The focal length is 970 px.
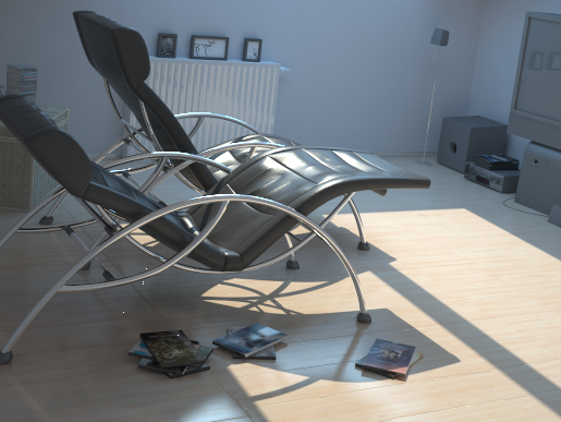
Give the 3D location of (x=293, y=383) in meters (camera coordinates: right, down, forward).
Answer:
(0.06, 0.71, 4.05)

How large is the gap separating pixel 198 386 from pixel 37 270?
4.70 feet

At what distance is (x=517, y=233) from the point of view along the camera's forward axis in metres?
6.54

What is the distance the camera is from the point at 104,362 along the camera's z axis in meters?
4.07

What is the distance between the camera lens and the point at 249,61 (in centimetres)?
755

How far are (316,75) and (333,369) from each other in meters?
4.11

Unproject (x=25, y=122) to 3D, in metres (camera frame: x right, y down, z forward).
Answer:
(-1.03, -0.36, 3.97)

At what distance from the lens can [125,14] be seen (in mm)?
7046

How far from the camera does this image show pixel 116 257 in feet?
17.3

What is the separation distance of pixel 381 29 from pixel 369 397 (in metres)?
4.69

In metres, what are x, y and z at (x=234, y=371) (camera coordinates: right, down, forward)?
(-0.19, 0.67, 4.11)

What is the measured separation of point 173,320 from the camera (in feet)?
15.0

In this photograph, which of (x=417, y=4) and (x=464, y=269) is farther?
(x=417, y=4)

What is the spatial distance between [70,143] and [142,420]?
3.63 ft

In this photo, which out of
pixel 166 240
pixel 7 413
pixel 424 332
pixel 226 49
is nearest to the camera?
pixel 7 413

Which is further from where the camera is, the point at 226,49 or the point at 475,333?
the point at 226,49

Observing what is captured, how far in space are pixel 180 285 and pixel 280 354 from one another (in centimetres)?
90

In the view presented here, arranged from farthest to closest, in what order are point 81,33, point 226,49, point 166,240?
point 226,49, point 81,33, point 166,240

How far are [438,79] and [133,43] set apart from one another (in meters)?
4.22

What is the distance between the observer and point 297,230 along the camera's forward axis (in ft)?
20.0

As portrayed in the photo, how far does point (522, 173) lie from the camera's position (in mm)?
7303

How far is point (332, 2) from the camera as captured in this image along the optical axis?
25.5ft

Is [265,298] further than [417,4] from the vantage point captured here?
No
